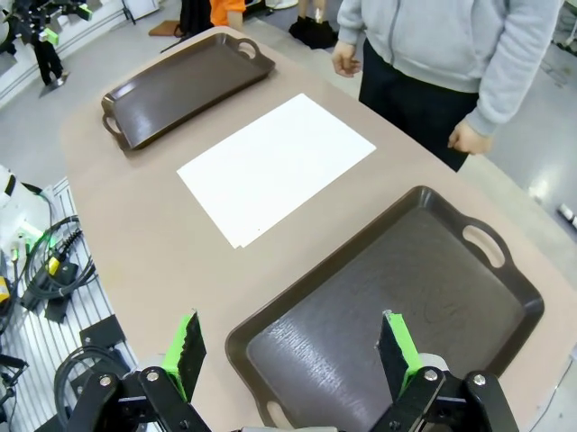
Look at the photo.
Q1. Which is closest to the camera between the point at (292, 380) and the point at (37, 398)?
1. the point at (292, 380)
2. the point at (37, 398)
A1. 1

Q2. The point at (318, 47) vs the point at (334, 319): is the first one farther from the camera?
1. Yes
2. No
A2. 1

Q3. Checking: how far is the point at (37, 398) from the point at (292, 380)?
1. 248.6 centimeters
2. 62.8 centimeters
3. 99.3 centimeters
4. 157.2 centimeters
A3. 2

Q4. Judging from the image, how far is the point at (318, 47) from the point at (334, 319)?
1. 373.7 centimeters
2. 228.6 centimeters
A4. 2

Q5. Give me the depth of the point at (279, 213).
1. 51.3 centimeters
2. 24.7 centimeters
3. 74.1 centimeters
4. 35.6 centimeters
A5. 1

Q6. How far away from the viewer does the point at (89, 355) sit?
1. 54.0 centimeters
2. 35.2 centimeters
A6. 1

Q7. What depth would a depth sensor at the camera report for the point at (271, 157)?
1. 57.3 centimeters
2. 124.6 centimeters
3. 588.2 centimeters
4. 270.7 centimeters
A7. 1

